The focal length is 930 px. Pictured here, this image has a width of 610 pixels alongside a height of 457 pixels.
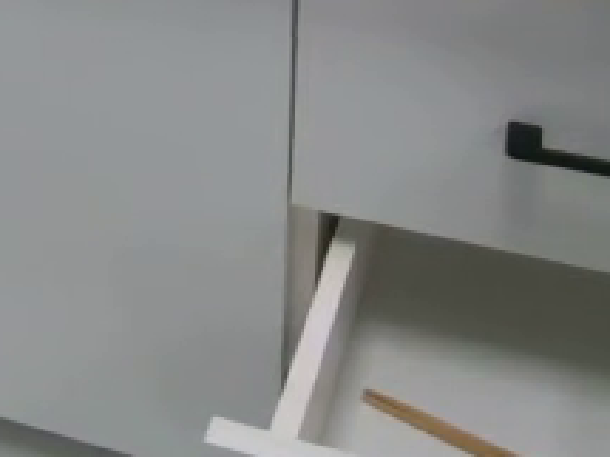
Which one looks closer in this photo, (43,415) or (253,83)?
(253,83)

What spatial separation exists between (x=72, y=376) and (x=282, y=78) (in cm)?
43.6

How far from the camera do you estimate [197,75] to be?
58.7 centimetres

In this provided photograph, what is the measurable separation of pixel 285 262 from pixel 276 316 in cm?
6.4

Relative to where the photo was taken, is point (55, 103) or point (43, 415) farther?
point (43, 415)

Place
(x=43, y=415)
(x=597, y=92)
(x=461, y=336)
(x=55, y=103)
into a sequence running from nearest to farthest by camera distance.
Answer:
(x=597, y=92), (x=55, y=103), (x=461, y=336), (x=43, y=415)

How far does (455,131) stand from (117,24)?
0.724ft

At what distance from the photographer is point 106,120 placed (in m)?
0.636

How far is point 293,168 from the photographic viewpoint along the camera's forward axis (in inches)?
24.65

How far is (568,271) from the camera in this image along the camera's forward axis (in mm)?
842

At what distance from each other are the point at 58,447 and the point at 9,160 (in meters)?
0.472

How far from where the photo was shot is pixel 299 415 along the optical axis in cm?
59.2

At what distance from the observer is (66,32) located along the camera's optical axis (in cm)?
59.1

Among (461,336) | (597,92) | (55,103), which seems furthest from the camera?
(461,336)

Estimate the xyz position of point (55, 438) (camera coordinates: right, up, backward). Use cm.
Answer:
(-28.2, -23.4, -105.9)

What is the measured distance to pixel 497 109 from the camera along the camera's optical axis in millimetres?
553

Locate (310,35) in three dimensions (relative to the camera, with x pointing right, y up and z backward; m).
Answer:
(0.003, 0.114, -0.545)

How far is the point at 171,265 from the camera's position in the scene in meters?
0.728

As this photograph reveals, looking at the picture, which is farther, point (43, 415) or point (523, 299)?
point (43, 415)

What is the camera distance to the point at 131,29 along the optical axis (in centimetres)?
57.5

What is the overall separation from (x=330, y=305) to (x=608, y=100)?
0.229 metres

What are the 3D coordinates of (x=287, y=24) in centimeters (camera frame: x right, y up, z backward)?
(-1.1, 12.1, -54.4)

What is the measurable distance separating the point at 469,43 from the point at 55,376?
55.0cm
